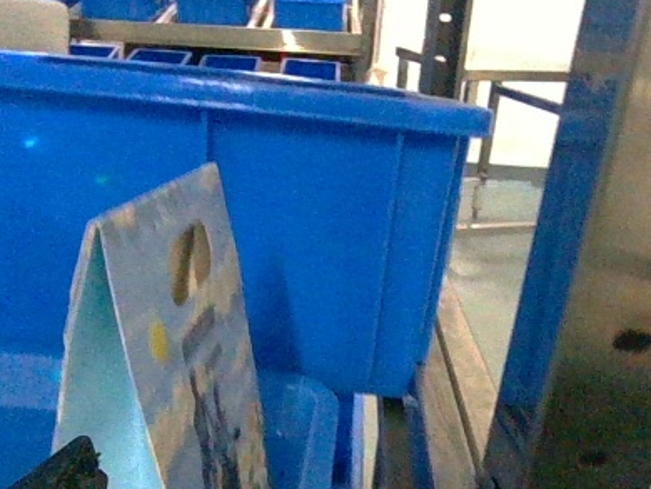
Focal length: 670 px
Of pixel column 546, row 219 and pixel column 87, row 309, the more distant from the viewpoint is pixel column 546, row 219.
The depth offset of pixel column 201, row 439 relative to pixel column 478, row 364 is -25 centimeters.
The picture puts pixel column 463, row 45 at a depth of 83 centimeters.
